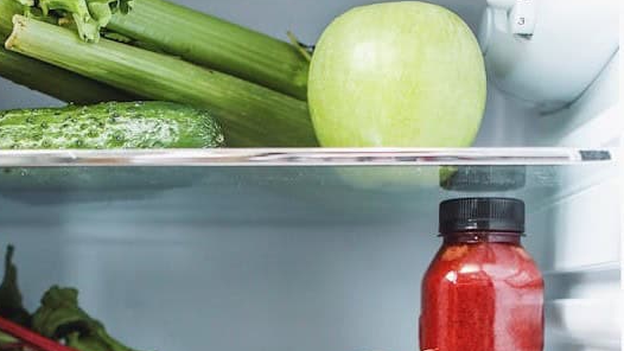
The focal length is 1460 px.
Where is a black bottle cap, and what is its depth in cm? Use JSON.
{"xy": [482, 215], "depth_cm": 68.1}
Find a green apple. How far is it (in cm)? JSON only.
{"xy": [396, 80], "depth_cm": 66.7}
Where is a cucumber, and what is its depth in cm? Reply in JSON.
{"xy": [88, 127], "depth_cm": 67.4}
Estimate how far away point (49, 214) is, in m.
0.789
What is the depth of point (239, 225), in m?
0.804
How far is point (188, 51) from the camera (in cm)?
72.6
